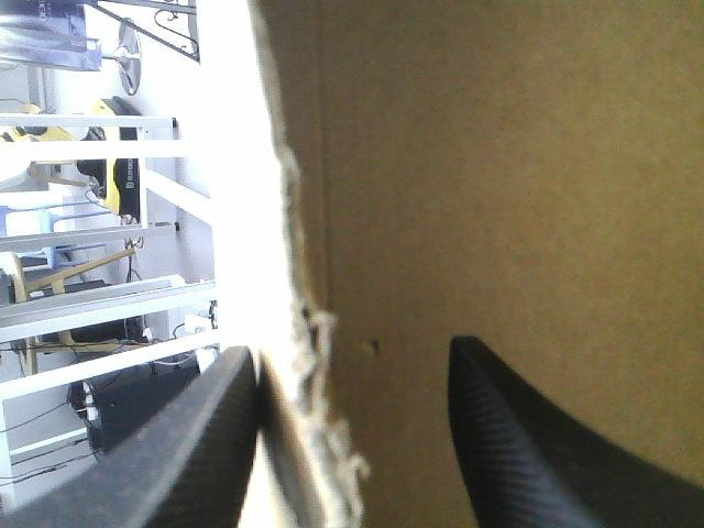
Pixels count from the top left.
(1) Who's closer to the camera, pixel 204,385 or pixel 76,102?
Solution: Pixel 204,385, it seems.
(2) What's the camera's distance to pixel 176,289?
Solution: Estimated at 2.38 metres.
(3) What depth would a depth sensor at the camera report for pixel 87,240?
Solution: Roughly 3.44 metres from the viewpoint.
